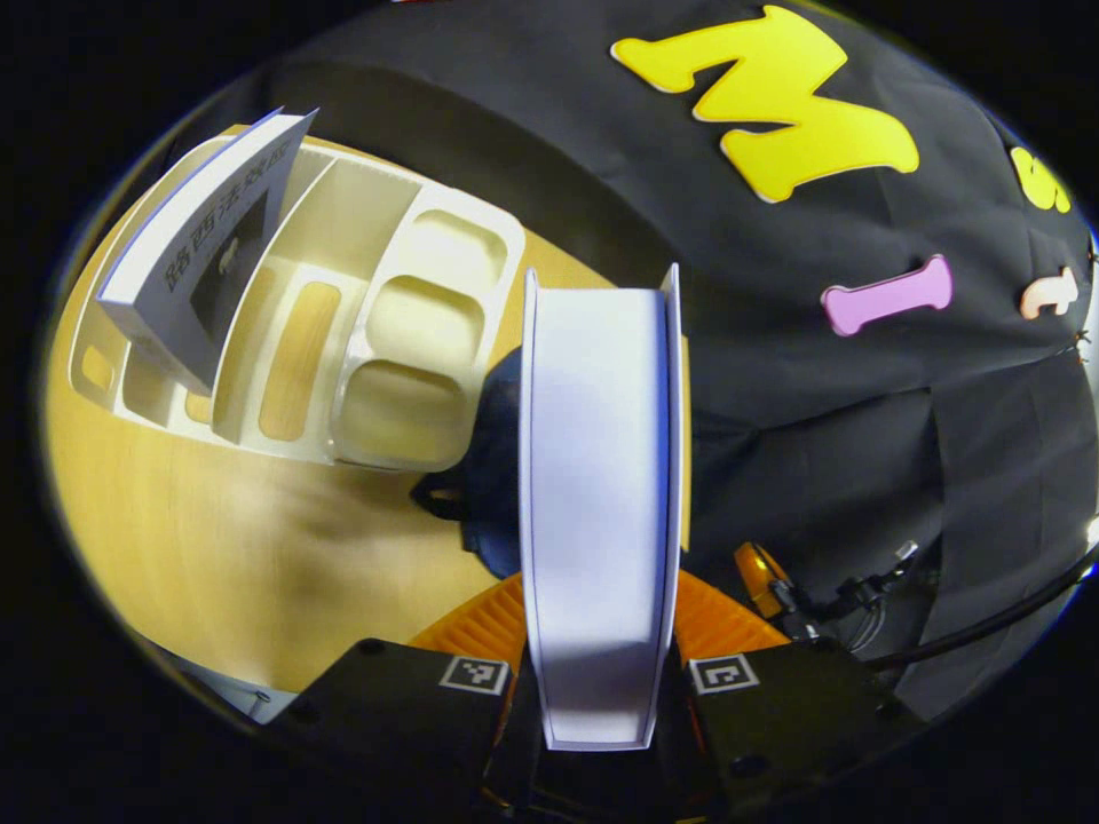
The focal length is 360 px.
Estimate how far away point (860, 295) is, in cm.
48.2
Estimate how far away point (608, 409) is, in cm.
9.3
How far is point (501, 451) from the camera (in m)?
0.36
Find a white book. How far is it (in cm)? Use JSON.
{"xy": [602, 444], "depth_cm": 9.2}
